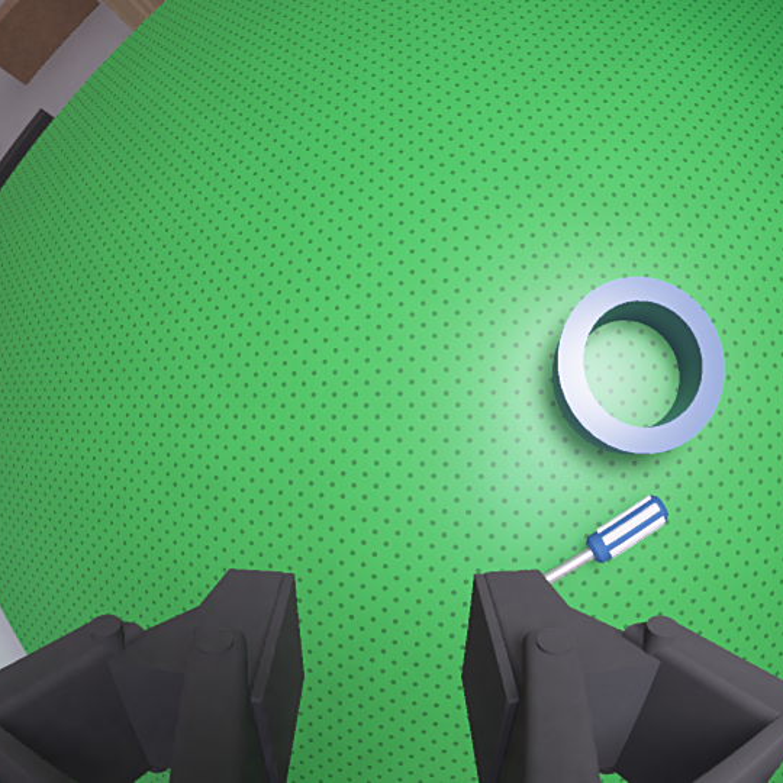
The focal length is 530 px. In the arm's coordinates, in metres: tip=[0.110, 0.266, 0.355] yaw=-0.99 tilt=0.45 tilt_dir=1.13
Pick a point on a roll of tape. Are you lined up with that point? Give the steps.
Roll of tape: pixel (686, 348)
Where the gripper would land: (481, 499)
Error right in the picture ≈ 0.137 m
Error up in the picture ≈ 0.093 m
Picture right, in the arm's axes = (cos(yaw), sin(yaw)) = (cos(-0.99), sin(-0.99)) = (0.549, -0.836)
Picture up, in the arm's axes = (-sin(yaw), cos(yaw)) = (0.836, 0.549)
Move = error right × picture right + error up × picture up = 0.137 × (0.549, -0.836) + 0.093 × (0.836, 0.549) = (0.153, -0.063) m
New position = tip + move = (0.110, 0.266) + (0.153, -0.063) = (0.263, 0.203) m
Distance to move = √(0.153² + (-0.063)²) = 0.165 m
Lined up (within 0.02 m)? 0.165 ≥ 0.02, so no
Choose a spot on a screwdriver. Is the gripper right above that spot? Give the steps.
Screwdriver: pixel (615, 537)
Where the gripper would land: (481, 499)
Error right in the picture ≈ 0.087 m
Error up in the picture ≈ -0.024 m
Picture right, in the arm's axes = (cos(yaw), sin(yaw)) = (cos(-0.99), sin(-0.99)) = (0.549, -0.836)
Picture up, in the arm's axes = (-sin(yaw), cos(yaw)) = (0.836, 0.549)
Move = error right × picture right + error up × picture up = 0.087 × (0.549, -0.836) + (-0.024) × (0.836, 0.549) = (0.028, -0.086) m
New position = tip + move = (0.110, 0.266) + (0.028, -0.086) = (0.138, 0.180) m
Distance to move = √(0.028² + (-0.086)²) = 0.090 m
Lined up (within 0.02 m)? 0.090 ≥ 0.02, so no
